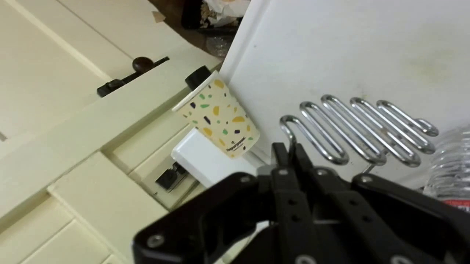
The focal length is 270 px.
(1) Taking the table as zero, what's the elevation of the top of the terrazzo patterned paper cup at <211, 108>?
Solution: ~0.069 m
